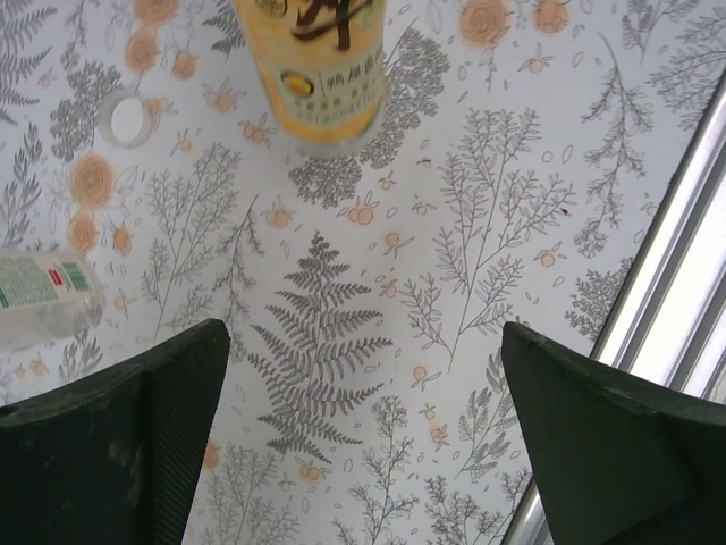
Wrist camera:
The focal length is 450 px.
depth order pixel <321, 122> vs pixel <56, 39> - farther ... pixel <56, 39>
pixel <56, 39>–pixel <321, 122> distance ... 28.0 centimetres
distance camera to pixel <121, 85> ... 33.6 centimetres
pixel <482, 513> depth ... 28.5 centimetres
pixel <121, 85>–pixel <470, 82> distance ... 25.9 centimetres
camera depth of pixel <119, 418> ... 8.7 centimetres
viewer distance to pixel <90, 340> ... 35.3 centimetres
